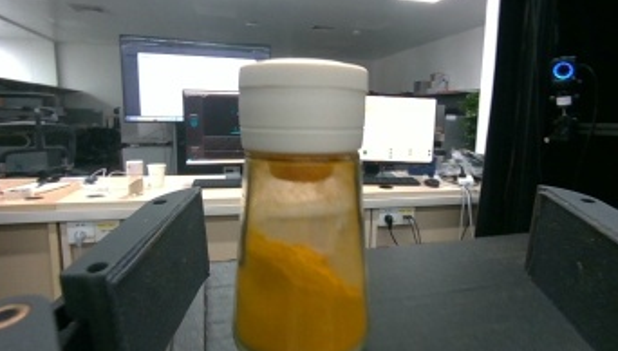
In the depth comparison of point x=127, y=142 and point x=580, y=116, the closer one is point x=580, y=116.
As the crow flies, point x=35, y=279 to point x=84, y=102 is 11.7ft.
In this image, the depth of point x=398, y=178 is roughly 6.4ft.
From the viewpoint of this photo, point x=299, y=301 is 0.5ft away.
